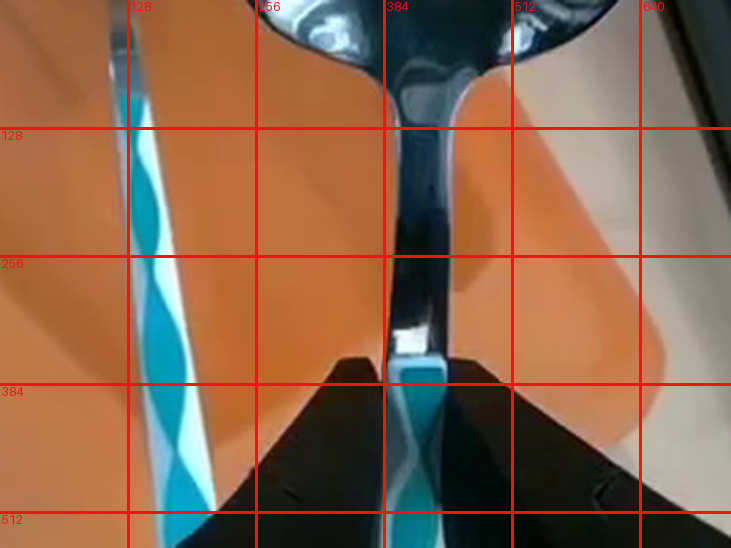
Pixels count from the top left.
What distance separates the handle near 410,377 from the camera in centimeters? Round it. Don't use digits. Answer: ten centimetres
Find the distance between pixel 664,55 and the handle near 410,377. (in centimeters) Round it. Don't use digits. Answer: fifteen centimetres
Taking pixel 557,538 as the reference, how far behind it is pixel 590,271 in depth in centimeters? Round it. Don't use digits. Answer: seventeen centimetres
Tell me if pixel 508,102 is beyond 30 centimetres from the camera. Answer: no
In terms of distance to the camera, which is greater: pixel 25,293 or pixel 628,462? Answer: pixel 628,462
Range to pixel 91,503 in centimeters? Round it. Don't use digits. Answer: twenty-four centimetres
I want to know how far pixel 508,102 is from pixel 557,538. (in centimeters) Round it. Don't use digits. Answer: sixteen centimetres
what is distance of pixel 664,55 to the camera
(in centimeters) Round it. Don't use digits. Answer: twenty-two centimetres
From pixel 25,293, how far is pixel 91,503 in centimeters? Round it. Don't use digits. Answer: seven centimetres
